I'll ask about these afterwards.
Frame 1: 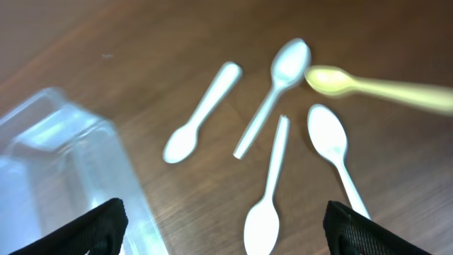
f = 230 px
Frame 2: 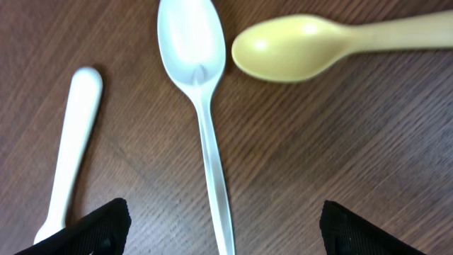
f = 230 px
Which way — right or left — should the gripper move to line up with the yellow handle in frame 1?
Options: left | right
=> right
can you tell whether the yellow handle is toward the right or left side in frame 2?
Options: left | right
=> right
